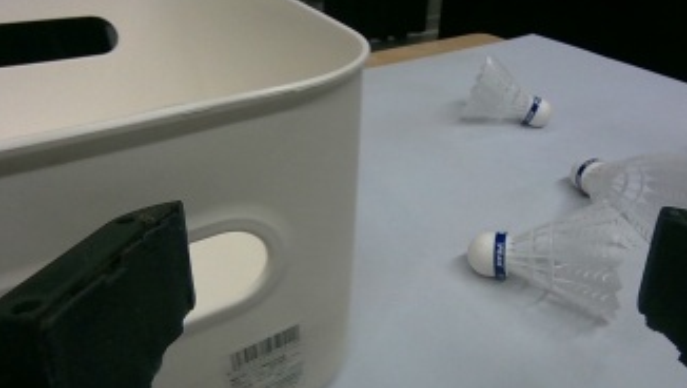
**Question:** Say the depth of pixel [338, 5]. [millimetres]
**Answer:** The z-distance from the camera to pixel [338, 5] is 2430mm.

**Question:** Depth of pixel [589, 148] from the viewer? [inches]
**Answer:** The depth of pixel [589, 148] is 15.5in.

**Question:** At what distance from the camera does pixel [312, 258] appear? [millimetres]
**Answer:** The z-distance from the camera to pixel [312, 258] is 143mm.

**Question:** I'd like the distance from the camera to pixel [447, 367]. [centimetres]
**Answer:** Pixel [447, 367] appears at a camera distance of 21.2cm.

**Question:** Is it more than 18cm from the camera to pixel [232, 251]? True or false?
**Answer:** true

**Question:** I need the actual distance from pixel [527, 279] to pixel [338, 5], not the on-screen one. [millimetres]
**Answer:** The distance from pixel [527, 279] to pixel [338, 5] is 2424mm.

